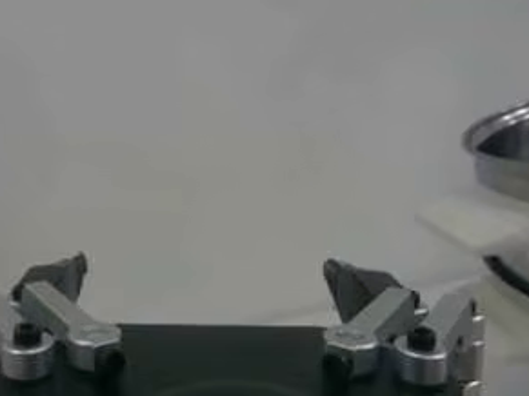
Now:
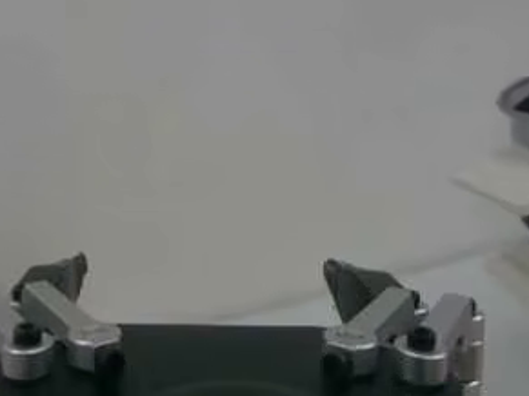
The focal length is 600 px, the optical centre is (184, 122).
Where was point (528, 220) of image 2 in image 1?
[489, 260]
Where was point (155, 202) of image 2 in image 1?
[130, 218]
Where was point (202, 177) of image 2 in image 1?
[178, 194]
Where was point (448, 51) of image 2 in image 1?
[424, 80]
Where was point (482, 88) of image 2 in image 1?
[457, 118]
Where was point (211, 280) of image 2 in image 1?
[183, 298]
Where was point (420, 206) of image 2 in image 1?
[392, 231]
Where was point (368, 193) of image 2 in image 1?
[341, 217]
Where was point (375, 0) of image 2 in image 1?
[355, 27]
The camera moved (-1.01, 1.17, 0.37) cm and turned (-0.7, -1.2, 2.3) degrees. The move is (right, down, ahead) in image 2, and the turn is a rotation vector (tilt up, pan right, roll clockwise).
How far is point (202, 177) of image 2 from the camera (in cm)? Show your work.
Match in image 1: (178, 194)
Lens distortion: small
Corrected for the turn = (178, 194) rotated by (0.7, 1.2, -2.3) degrees = (193, 187)
Shift in y = 187 - 177 = 10 px
Pixels from centre = 187 - 122 = 65 px
Depth = (focal length * move down - pixels from centre * move ahead) / shift = (600 * 1.17 - 65 * 0.37) / 10 = (702 - 24.05) / 10 = 677.95 / 10 = 67.8 cm
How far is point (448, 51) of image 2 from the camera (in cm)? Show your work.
Match in image 1: (424, 80)
Lens distortion: small
Corrected for the turn = (424, 80) rotated by (0.7, 1.2, -2.3) degrees = (437, 62)
Shift in x = 437 - 448 = -11 px
Pixels from centre = 437 - 184 = 253 px
Depth = (focal length * move right - pixels from centre * move ahead) / shift = (600 * (-1.01) - 253 * 0.37) / (-11) = (-606 - 93.61) / (-11) = -699.61 / (-11) = 63.6 cm
